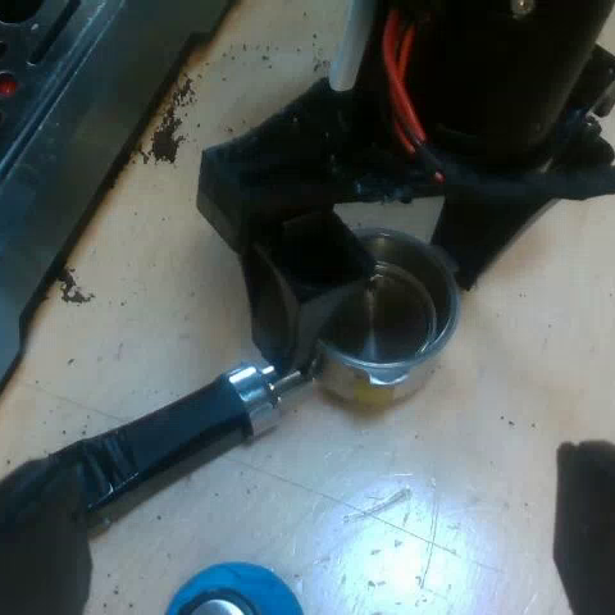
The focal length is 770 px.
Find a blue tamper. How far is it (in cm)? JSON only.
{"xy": [237, 593], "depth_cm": 26.4}
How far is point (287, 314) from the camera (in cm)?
23.5
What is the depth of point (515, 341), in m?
0.32
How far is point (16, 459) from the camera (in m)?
0.30
